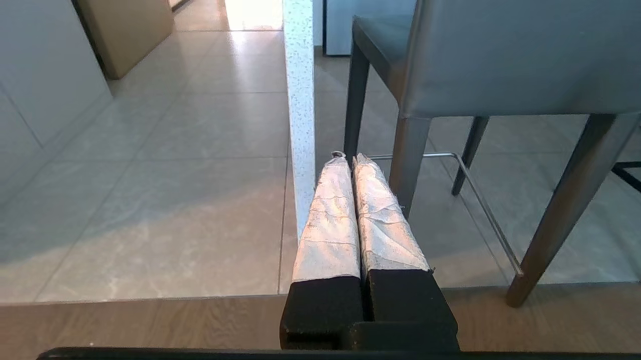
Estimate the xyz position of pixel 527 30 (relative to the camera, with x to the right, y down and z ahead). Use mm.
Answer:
(244, -182, 384)

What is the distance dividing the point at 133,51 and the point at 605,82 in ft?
7.508

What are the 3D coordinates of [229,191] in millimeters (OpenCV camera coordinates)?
(-317, 28, 1113)

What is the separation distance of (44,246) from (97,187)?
0.259m

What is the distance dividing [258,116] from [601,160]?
4.172 feet

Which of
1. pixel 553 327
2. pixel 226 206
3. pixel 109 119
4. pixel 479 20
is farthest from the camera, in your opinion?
pixel 109 119

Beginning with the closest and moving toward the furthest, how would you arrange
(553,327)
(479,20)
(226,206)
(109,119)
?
(479,20) → (553,327) → (226,206) → (109,119)

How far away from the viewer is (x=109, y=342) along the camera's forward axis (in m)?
0.731

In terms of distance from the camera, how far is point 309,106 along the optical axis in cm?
50.3

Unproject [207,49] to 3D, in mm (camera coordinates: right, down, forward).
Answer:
(-790, -924, 2239)

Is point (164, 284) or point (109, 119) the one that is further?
point (109, 119)

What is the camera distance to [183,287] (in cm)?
82.6

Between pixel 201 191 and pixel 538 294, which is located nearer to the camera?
pixel 538 294

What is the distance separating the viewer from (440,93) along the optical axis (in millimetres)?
426

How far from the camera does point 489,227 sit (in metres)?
0.999

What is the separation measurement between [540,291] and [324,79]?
1.442 meters

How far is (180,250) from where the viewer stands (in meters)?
0.914

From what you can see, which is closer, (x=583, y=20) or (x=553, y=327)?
(x=583, y=20)

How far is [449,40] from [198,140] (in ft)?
3.894

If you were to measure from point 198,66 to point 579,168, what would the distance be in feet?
6.578

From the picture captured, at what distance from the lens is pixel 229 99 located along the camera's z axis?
165.3 centimetres

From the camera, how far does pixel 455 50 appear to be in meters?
0.391

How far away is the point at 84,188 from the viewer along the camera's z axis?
43.81 inches
